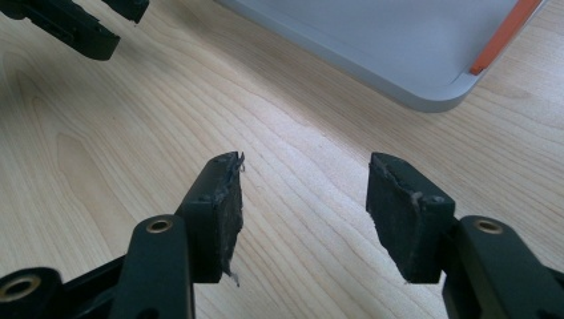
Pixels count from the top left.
Report the depth value at the surface at (515, 120). Give it in centimetres.
16.0 cm

Report the depth value at the surface at (270, 157). Give it in centimetres.
18.0 cm

Report the depth value at the surface at (285, 154). Give it in centimetres.
17.9 cm

Report the depth value at the surface at (322, 15). Give it in centimetres.
21.4 cm

Report the depth value at the surface at (299, 81). Give it in centimetres.
20.1 cm

